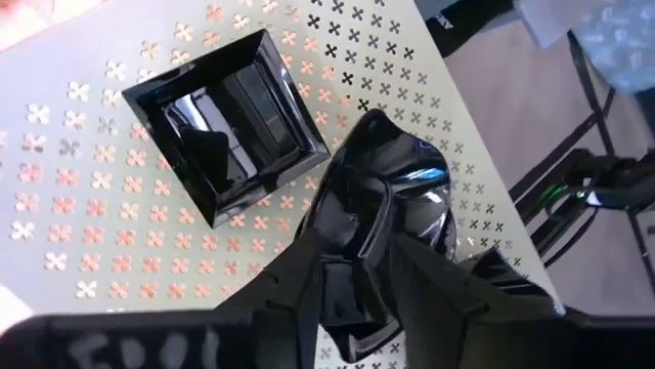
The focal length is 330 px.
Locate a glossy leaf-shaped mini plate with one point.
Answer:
(394, 205)

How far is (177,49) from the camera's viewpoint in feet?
0.46

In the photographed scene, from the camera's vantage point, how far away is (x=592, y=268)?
1972 mm

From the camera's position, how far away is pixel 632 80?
172.9 centimetres

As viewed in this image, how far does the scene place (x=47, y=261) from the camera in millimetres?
128

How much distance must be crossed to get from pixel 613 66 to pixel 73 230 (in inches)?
92.69

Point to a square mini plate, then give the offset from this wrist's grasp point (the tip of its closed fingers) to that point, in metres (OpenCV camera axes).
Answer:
(226, 122), offset (-0.054, -0.047, 0.031)

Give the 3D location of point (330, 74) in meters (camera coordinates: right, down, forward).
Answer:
(0.000, -0.057, 0.166)

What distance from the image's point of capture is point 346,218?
0.13 meters

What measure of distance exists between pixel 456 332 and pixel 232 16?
0.15 m

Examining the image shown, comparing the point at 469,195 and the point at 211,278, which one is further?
the point at 469,195

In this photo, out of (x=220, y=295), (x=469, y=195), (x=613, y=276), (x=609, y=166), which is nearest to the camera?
(x=220, y=295)

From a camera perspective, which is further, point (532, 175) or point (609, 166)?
point (532, 175)

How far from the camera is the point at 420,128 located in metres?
0.19

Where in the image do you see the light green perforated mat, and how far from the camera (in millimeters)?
[92, 205], 132 millimeters

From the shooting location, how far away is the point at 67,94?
0.414ft

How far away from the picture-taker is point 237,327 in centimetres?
3.6

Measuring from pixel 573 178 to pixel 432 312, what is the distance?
480 mm

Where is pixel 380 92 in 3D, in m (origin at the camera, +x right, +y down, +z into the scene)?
(0.027, -0.051, 0.178)

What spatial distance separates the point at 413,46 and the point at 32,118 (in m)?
0.18
